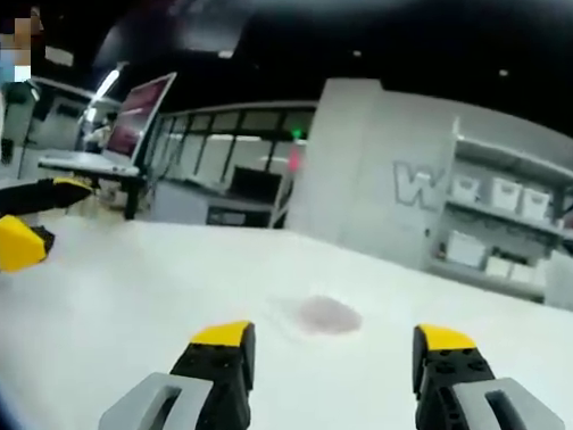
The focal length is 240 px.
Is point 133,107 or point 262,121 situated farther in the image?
point 262,121

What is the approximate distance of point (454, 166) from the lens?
7.036 ft

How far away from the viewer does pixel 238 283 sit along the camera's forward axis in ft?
1.27

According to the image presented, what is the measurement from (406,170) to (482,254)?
128.5cm

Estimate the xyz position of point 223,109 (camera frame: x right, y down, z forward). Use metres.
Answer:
(-1.388, -2.175, 4.623)

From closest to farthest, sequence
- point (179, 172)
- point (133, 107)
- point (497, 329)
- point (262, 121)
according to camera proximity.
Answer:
point (497, 329) → point (133, 107) → point (262, 121) → point (179, 172)

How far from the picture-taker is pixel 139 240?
43.0 centimetres

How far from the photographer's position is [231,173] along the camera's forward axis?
440.6 cm

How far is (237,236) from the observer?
0.74m

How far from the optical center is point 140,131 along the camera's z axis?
0.47 m

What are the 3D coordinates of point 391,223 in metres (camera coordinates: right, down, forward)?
(1.169, 0.097, 2.519)

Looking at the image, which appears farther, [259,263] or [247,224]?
[247,224]

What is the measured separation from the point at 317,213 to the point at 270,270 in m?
2.33

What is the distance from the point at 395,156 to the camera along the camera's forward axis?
2557 millimetres

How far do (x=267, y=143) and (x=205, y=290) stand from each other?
3995 mm

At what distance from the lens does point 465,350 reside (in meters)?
0.06

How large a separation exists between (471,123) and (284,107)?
2.98 meters

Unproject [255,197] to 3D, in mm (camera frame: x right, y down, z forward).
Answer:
(-406, -225, 3104)

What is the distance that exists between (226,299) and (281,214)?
2.63 metres

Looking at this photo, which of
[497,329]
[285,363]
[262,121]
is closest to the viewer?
[285,363]

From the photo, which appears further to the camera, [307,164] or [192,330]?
[307,164]

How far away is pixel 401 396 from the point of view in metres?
0.17

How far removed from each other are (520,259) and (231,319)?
2.95 metres
